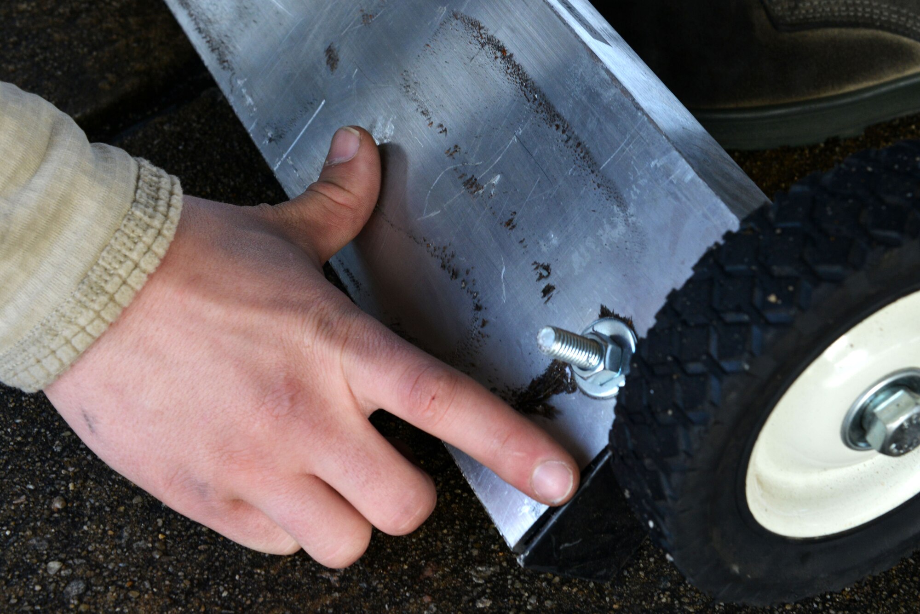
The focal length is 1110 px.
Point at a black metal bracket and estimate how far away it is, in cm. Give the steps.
Position in the image: (585, 530)
Edge pixels: (540, 571), (622, 494)
Apparent span = sqrt((622 - 540)^2 + (571 - 494)^2) = 112 px
Actual span: about 4.0 cm
Depth = focal length * actual span / apparent span = 1110 * 4.0 / 112 = 39.6 cm
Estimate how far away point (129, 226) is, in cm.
41.6
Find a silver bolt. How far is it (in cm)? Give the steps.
Position in the image: (592, 354)
Edge pixels: (536, 335), (628, 366)
Apparent span = sqrt((628 - 536)^2 + (366 - 335)^2) = 97 px
Actual span: about 3.3 cm
Depth = focal length * actual span / apparent span = 1110 * 3.3 / 97 = 37.8 cm
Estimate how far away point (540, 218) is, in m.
0.41
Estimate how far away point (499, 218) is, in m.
0.43
